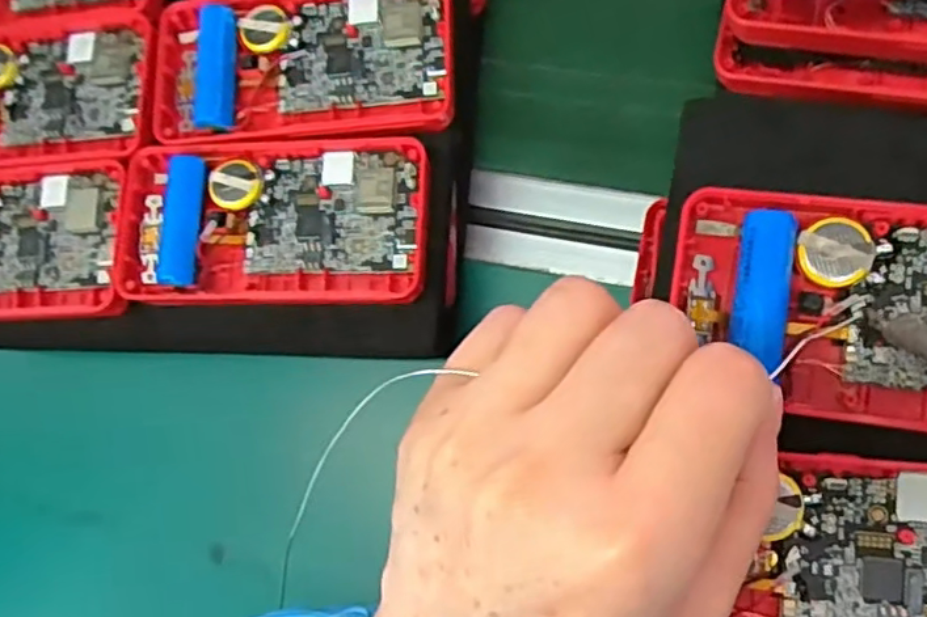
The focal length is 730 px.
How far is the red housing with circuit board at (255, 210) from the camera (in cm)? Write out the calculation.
Edges: (121, 220), (428, 220)
Actual size ~ 11.7 cm
Size in pixels = 428 - 121 = 307 px
Distance from the camera = focal length * actual size / size in pixels = 730 * 11.7 / 307 = 27.8 cm
